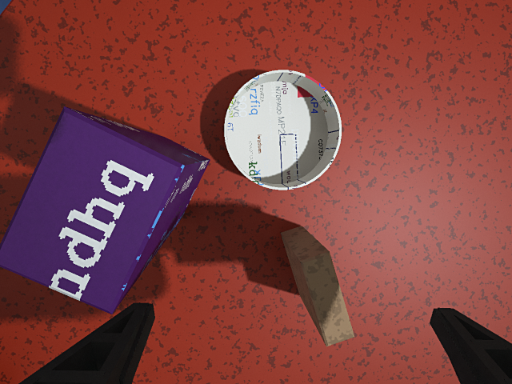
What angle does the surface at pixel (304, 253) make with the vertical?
~0 degrees
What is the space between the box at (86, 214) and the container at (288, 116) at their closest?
~9 millimetres
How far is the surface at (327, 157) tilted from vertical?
~1 degree
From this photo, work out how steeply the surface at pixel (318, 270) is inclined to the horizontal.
~0 degrees
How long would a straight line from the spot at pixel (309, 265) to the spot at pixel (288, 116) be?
~76 millimetres
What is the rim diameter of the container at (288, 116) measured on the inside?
~50 millimetres
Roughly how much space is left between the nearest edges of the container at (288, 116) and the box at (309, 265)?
~22 millimetres
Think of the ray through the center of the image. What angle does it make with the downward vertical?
~7 degrees
